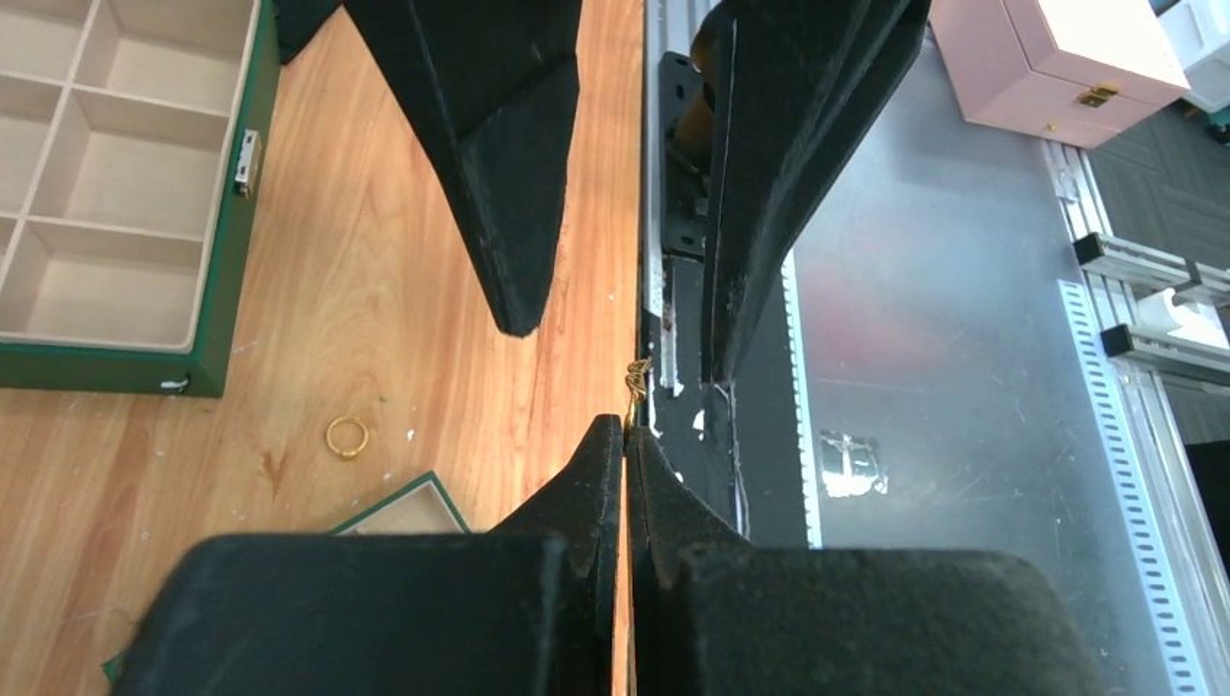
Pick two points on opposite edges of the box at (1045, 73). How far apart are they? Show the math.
Real size ~ 23.8 cm
Opposite edges: (949, 73), (1182, 73)
Apparent size = 1182 - 949 = 233 px
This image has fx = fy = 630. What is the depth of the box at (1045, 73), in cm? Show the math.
Depth = focal length * real size / apparent size = 630 * 23.8 / 233 = 64.4 cm
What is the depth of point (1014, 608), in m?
0.03
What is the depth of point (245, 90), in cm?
33.4
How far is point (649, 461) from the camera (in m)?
0.11
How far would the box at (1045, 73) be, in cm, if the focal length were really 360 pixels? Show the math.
Depth = focal length * real size / apparent size = 360 * 23.8 / 233 = 36.8 cm
